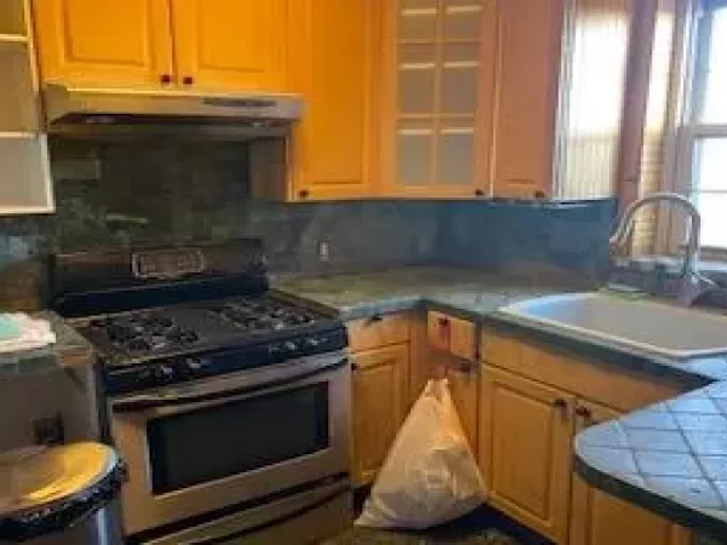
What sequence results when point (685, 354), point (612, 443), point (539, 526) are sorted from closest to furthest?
point (612, 443) → point (685, 354) → point (539, 526)

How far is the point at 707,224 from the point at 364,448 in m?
1.55

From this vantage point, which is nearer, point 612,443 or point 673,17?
point 612,443

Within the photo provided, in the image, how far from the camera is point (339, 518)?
92.3 inches

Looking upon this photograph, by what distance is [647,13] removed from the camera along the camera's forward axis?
7.92ft

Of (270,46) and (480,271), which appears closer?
(270,46)

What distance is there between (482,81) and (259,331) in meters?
1.28

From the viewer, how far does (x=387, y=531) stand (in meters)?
2.37

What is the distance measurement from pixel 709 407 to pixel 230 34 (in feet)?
5.94

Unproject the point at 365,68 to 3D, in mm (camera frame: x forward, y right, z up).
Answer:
(2549, 6, 802)

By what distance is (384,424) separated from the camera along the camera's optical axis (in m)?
2.48

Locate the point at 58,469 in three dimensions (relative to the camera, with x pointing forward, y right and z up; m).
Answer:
(1.59, -0.76, -0.49)

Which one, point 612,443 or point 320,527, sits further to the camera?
point 320,527

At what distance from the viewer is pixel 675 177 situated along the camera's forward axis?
2546 millimetres

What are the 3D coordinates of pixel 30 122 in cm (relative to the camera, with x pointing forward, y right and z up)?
(195, -102, 46)

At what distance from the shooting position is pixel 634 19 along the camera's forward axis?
2.44 meters

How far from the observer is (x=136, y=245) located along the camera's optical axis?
238cm

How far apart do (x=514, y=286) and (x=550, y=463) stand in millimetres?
781

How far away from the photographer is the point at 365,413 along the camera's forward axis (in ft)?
7.93

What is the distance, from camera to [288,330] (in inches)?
83.3

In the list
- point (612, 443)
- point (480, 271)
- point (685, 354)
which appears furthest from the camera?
point (480, 271)

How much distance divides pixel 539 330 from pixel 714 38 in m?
1.33

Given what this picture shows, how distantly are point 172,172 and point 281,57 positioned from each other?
592 mm
